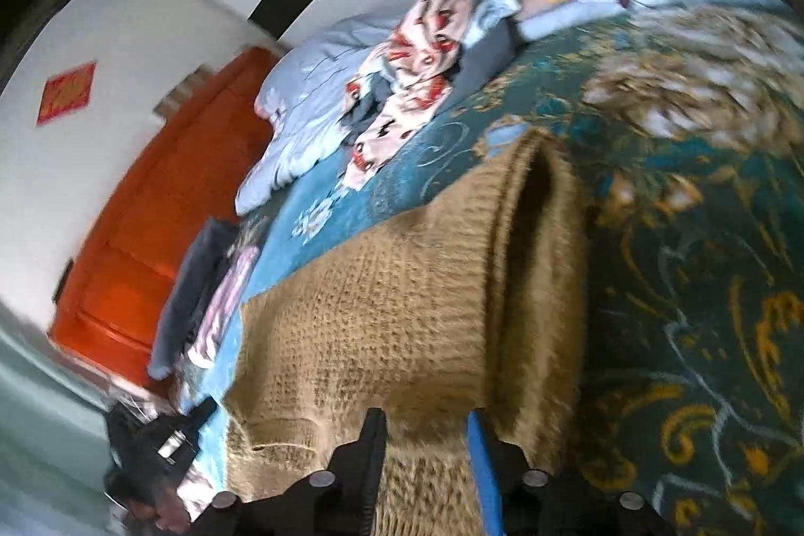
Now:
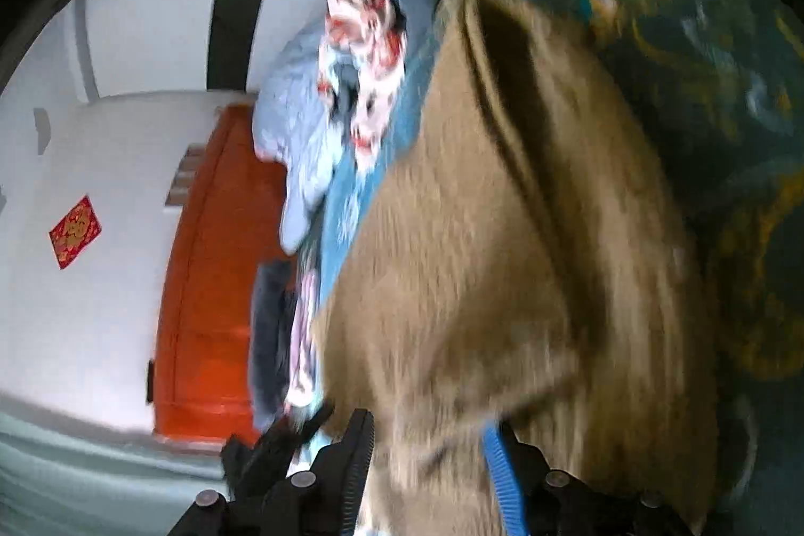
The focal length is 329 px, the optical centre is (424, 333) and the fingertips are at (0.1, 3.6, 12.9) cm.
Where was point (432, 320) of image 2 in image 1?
[381, 372]
